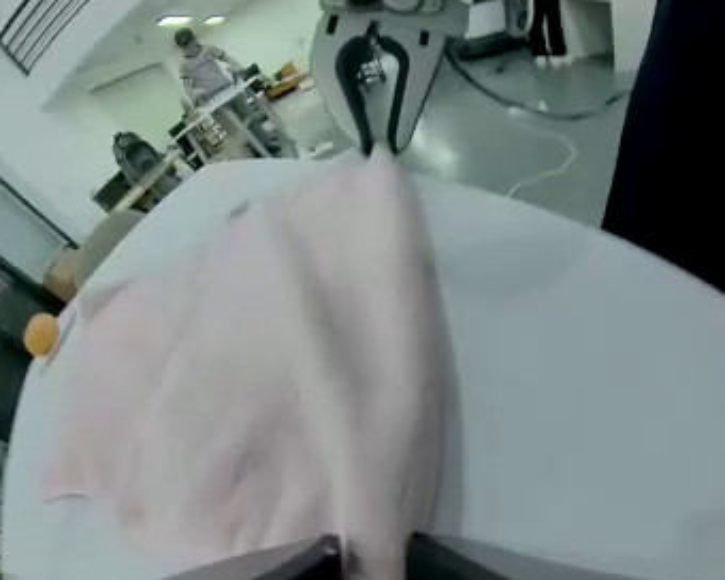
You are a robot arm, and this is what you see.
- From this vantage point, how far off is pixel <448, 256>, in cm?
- 18.3 centimeters.
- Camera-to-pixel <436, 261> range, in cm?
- 18.5 centimeters.
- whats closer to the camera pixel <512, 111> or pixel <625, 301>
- Pixel <625, 301>.
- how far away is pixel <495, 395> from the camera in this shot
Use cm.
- 11.8 centimeters.
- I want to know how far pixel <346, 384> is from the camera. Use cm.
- 13.0 centimeters.
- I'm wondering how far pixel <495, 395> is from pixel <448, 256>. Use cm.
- 8.9 centimeters.
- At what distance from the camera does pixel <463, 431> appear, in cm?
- 11.3 centimeters.
